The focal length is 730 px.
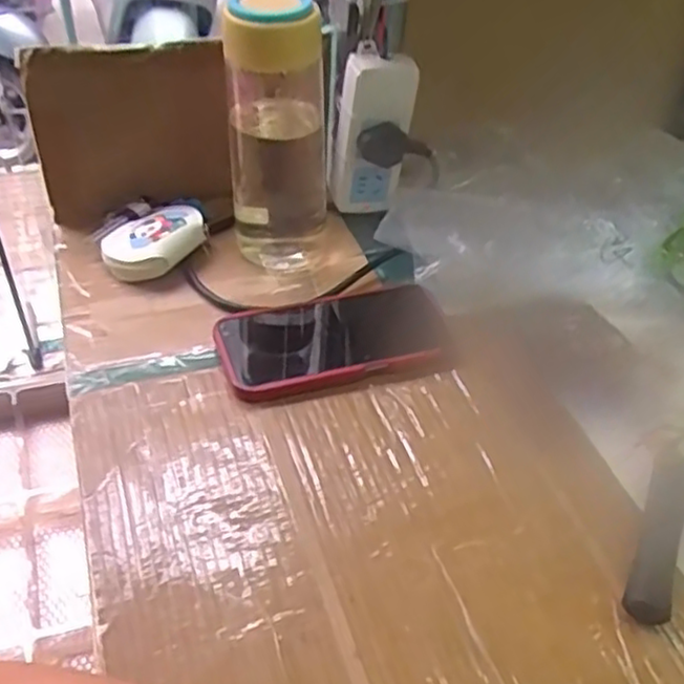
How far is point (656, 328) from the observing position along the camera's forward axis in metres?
0.566

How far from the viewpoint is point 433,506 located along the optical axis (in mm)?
437

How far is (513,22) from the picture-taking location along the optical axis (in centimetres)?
62.5

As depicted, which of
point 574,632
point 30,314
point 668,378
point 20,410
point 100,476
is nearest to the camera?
point 574,632

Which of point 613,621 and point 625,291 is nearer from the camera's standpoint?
point 613,621

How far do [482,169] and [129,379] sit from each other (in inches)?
13.50

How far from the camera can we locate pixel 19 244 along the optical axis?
203.2 centimetres

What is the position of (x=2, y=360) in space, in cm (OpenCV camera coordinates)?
(-72.8, 4.0, 158.6)

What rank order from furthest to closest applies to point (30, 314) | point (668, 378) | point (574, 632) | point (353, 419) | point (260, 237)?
point (30, 314), point (260, 237), point (668, 378), point (353, 419), point (574, 632)

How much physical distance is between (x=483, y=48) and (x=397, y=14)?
0.321ft

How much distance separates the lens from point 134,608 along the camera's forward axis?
14.70 inches

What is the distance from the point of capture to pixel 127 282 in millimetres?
572

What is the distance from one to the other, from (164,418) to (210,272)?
15.5cm

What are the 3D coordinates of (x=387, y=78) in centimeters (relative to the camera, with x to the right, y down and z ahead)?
(3.5, -20.1, 56.9)

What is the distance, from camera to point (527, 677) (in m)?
0.368

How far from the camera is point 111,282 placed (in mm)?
573

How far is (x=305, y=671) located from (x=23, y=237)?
195.1 cm

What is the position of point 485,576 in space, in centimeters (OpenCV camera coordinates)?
(8.0, 13.1, 40.4)

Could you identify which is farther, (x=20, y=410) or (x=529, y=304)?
(x=20, y=410)

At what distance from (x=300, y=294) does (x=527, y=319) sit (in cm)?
17.6

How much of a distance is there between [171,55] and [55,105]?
0.101 metres

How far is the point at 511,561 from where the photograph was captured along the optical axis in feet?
1.351

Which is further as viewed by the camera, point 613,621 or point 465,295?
point 465,295
